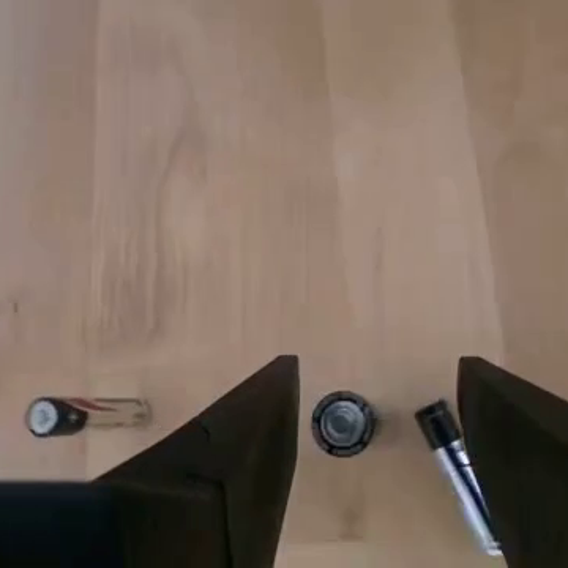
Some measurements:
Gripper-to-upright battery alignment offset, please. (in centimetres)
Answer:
0.9 cm to the left, 0.9 cm down
